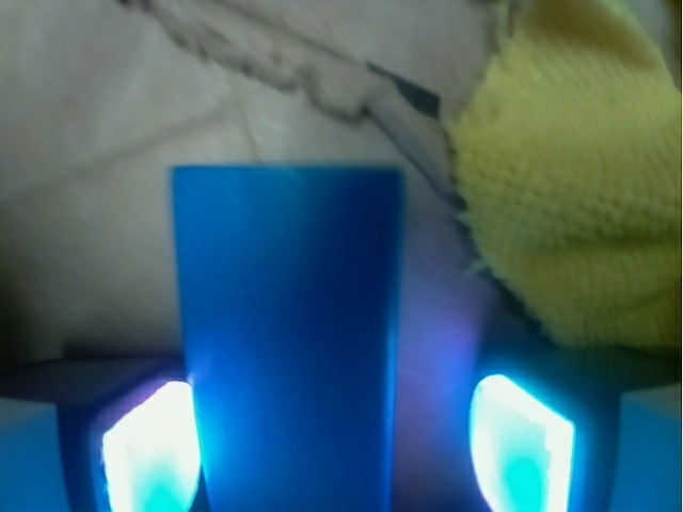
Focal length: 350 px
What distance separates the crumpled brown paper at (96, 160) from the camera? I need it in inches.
About 2.3 inches.
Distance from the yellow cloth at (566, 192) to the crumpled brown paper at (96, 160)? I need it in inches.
It's about 3.0 inches.
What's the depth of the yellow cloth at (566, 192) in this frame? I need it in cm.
Estimated at 5.2 centimeters.
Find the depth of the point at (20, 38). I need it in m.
It's about 0.054 meters away.
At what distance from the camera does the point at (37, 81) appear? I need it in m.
Somewhere near 0.056 meters.
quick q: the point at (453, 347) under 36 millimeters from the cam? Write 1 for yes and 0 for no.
0
